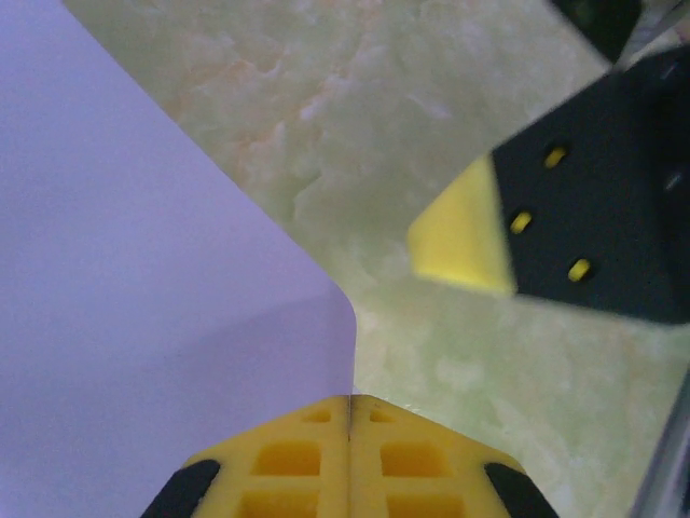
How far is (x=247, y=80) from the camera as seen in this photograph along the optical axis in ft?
0.608

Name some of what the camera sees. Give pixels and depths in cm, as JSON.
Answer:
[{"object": "sheet", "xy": [140, 270], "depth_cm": 14.5}]

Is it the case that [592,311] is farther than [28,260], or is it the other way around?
[28,260]

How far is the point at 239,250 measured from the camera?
0.530 feet

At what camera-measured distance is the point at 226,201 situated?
165mm

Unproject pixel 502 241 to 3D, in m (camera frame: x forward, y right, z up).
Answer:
(0.107, 0.040, 0.004)

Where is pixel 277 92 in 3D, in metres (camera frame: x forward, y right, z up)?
(0.190, -0.030, 0.075)

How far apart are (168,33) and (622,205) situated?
7.05 inches

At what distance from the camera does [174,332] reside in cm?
14.3

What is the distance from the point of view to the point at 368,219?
0.625 feet

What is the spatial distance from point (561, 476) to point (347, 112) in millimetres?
198

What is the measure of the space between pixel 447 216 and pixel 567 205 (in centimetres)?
3.1

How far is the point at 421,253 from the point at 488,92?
0.167 meters

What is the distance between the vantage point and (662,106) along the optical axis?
0.313 feet

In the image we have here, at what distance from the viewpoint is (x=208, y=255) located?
156 millimetres

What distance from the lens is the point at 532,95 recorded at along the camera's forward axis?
269 millimetres

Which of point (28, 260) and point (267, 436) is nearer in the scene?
point (267, 436)
